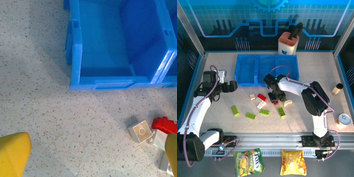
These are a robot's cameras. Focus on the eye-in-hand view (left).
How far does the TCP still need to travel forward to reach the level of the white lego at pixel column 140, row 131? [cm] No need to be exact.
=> 13 centimeters more.
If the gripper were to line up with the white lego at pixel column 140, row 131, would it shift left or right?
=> Confirmed: right.
